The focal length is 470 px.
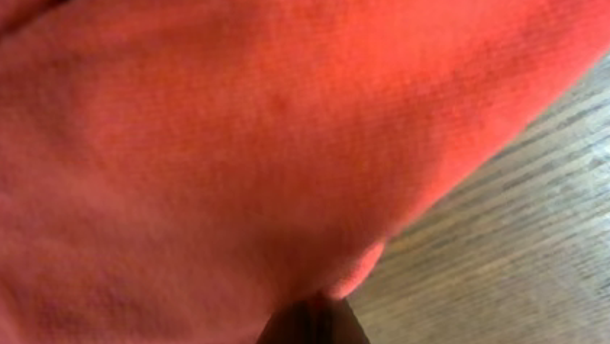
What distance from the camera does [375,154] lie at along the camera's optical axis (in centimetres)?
7.6

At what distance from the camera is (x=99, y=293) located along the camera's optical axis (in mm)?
99

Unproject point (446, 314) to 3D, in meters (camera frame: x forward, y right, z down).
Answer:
(0.099, 0.030, 0.029)

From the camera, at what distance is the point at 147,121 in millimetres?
75

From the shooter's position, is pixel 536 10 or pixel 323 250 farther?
pixel 323 250

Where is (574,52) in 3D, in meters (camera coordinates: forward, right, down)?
(0.068, 0.040, -0.018)

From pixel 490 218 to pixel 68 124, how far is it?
76 millimetres

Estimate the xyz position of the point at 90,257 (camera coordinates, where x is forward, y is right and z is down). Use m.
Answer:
(0.095, -0.043, 0.017)

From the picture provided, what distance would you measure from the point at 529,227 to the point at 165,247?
0.069 m

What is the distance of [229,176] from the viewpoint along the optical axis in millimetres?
80

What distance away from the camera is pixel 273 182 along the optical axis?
0.262ft

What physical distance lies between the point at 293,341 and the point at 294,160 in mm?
28

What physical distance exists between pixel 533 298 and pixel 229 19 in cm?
7.9

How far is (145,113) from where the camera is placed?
74 mm

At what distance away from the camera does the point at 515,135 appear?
83 millimetres

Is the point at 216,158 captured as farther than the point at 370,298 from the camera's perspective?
No

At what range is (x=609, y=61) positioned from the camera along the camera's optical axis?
0.075 m

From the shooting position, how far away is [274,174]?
0.079m

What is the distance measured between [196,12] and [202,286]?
0.053m

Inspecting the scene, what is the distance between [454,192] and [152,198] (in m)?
0.055
